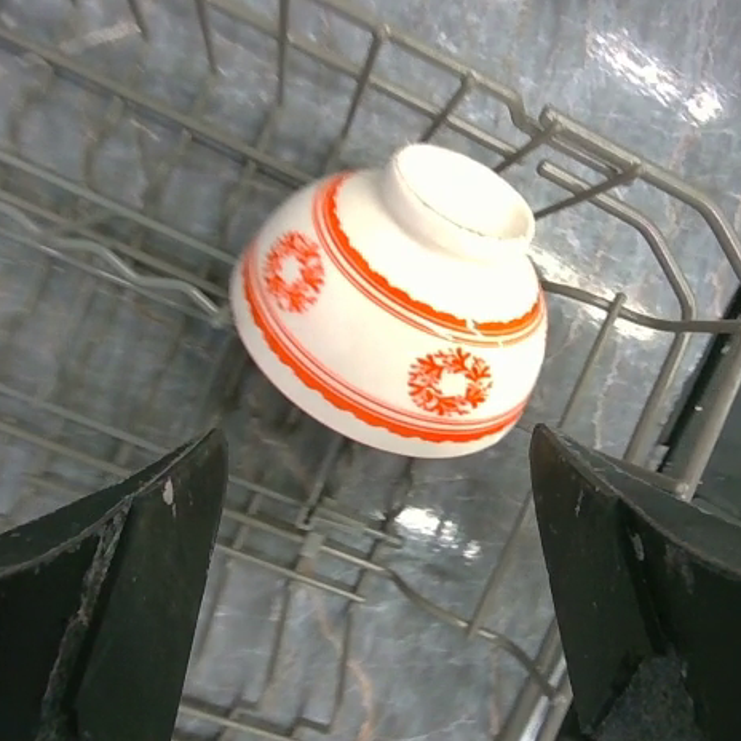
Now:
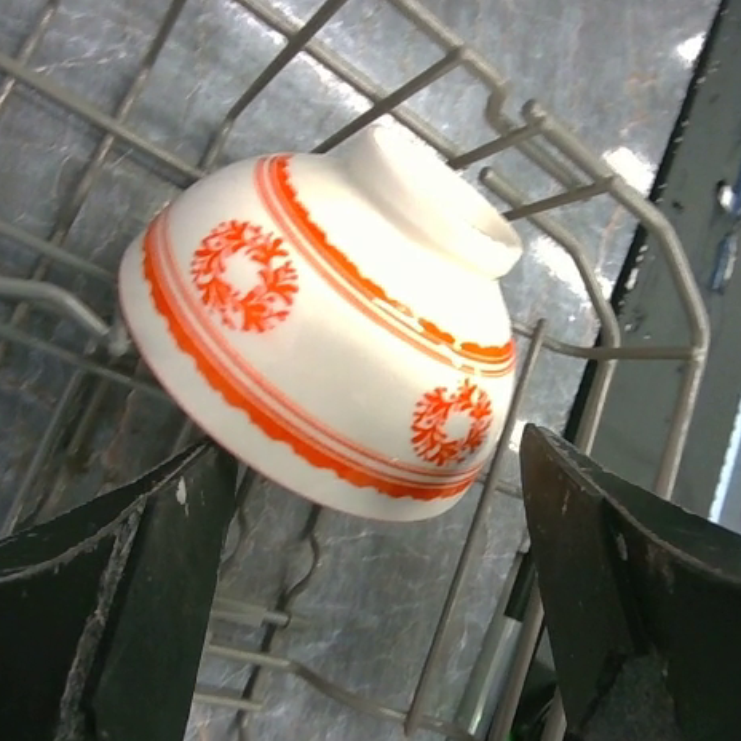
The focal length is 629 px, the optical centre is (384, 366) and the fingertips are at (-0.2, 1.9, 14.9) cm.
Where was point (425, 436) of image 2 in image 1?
[421, 391]
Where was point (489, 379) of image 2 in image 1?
[485, 348]
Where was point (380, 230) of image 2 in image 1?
[390, 234]
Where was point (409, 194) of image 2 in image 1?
[411, 206]
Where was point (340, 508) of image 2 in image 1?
[362, 441]
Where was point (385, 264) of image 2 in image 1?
[389, 260]
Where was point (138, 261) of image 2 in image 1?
[242, 261]
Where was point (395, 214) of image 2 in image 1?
[401, 222]
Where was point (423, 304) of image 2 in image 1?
[418, 290]
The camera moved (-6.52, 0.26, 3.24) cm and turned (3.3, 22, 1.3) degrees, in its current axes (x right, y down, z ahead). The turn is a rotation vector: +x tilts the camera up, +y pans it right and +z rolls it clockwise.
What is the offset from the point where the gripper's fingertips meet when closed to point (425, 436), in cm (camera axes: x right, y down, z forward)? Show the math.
In image 1: (421, 391)
Lens distortion: small
Without the rotation = (421, 391) rotated by (-3.3, -22, -1.3) degrees = (173, 432)
Disparity in x = 173 − 425 = -252 px
Pixels from centre = 173 − 384 = -211 px
Depth = (focal length × move right − pixels from centre × move ahead) / disparity = (629 × (-6.52) − (-211) × 3.24) / (-252) = (-4101.08 − (-683.64)) / (-252) = -3417.44 / (-252) = 13.6 cm
Right of the camera = (x − centre x) × depth / focal length = (425 − 384) × 13.6 / 629 = 0.9 cm
Down from the camera = (y − centre y) × depth / focal length = (436 − 366) × 13.6 / 629 = 1.5 cm
From the fingertips = (right, down, depth) − fingertips = (0.9, 1.5, 13.6) − (-0.2, 1.9, 14.9) = (1.1, -0.4, -1.3) cm
Between the fingers? maybe
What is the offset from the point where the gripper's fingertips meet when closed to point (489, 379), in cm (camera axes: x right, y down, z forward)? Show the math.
In image 1: (485, 348)
Lens distortion: small
Without the rotation = (485, 348) rotated by (-3.3, -22, -1.3) degrees = (240, 385)
Disparity in x = 240 − 489 = -249 px
Pixels from centre = 240 − 384 = -144 px
Depth = (focal length × move right − pixels from centre × move ahead) / disparity = (629 × (-6.52) − (-144) × 3.24) / (-249) = (-4101.08 − (-466.56)) / (-249) = -3634.52 / (-249) = 14.6 cm
Right of the camera = (x − centre x) × depth / focal length = (489 − 384) × 14.6 / 629 = 2.4 cm
Down from the camera = (y − centre y) × depth / focal length = (379 − 366) × 14.6 / 629 = 0.3 cm
From the fingertips = (right, down, depth) − fingertips = (2.4, 0.3, 14.6) − (-0.2, 1.9, 14.9) = (2.6, -1.6, -0.3) cm
Between the fingers? maybe
